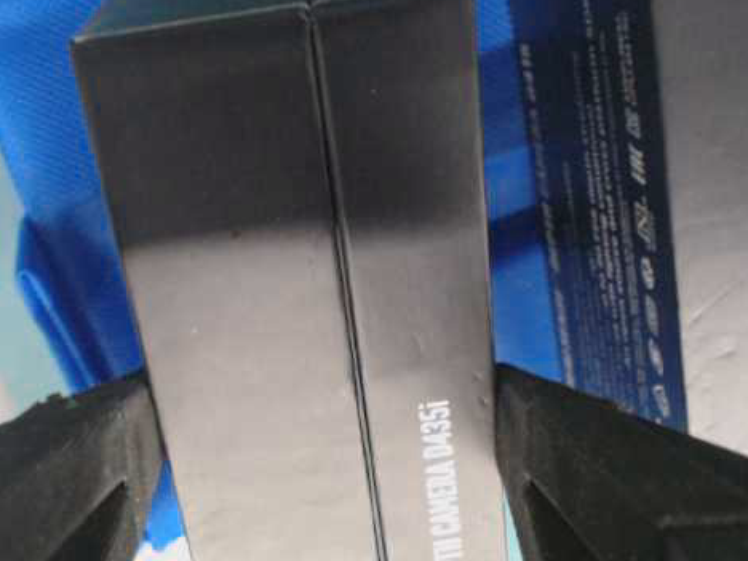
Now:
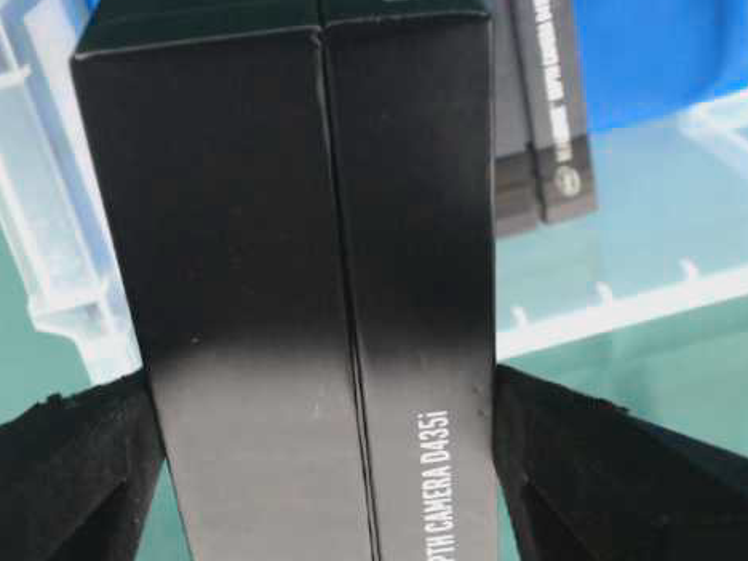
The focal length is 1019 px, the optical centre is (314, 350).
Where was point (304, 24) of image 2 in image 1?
moved
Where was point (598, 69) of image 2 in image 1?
out of view
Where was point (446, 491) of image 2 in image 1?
moved
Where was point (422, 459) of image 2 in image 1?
moved
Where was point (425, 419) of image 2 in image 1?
moved
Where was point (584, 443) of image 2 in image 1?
on the gripper
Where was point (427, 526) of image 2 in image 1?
moved
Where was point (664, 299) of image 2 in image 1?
out of view
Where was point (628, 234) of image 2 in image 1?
out of view
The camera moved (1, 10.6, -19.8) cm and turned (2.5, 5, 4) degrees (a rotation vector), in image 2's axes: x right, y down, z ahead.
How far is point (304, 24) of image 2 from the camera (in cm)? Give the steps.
Same point in image 1: it moved, so can't triangulate
Estimated depth ≈ 12.3 cm
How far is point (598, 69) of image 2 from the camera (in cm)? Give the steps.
Same point in image 1: out of view, so can't triangulate
Estimated depth ≈ 45.3 cm
